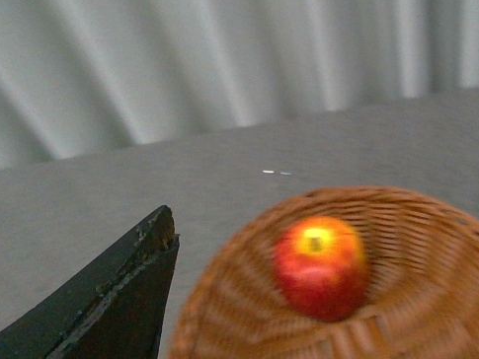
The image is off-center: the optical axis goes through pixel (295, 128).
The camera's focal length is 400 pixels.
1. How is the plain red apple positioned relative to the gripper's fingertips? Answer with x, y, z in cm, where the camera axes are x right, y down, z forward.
(0.8, 7.2, 16.6)
